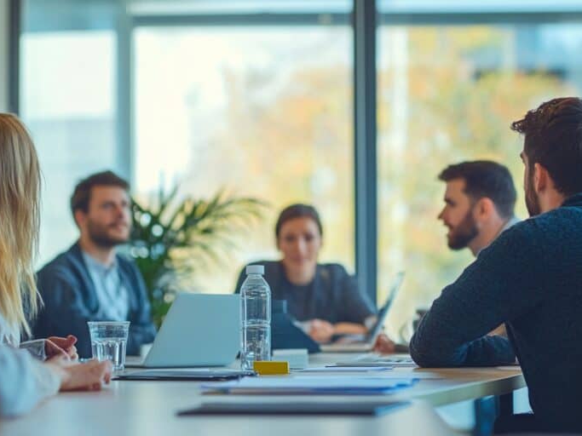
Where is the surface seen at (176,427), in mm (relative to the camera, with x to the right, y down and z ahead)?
(-168, 309, 2190)

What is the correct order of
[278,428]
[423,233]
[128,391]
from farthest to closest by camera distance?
[423,233], [128,391], [278,428]

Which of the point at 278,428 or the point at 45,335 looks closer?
the point at 278,428

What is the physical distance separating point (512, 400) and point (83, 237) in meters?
4.00

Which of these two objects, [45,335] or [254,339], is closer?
[254,339]

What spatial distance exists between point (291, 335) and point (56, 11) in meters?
4.56

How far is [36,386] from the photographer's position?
250cm

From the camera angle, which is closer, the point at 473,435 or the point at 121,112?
the point at 473,435

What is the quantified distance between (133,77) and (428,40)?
1763mm

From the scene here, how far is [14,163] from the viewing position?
11.1 ft

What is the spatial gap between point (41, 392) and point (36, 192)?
1.01 metres

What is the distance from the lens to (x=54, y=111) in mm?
9010

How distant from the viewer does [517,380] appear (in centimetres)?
344

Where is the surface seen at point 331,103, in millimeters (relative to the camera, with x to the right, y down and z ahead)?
(235, -658, 8554)

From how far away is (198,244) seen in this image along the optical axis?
26.9 ft

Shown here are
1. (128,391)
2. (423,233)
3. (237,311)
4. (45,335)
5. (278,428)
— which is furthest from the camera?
(423,233)

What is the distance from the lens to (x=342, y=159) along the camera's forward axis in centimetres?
853

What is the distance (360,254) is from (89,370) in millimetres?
5531

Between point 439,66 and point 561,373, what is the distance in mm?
5374

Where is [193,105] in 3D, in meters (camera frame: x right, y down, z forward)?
(-0.57, -0.66, 8.77)

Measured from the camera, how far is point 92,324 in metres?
3.80

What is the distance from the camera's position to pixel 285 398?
8.53 ft

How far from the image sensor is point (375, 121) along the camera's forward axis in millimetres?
8487
